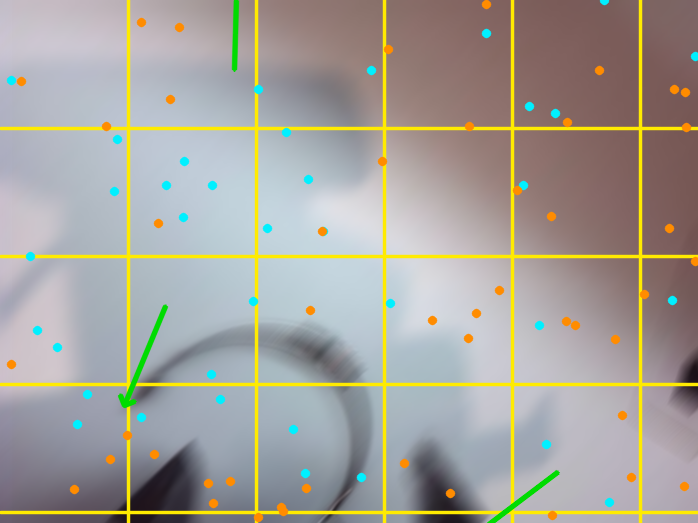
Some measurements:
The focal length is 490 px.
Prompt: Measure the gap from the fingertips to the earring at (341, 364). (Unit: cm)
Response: About 4 cm from the earring at (341, 364).

